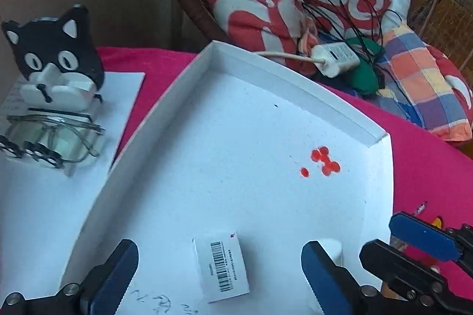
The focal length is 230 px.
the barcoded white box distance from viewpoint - 0.15m.
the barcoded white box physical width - 0.03m.
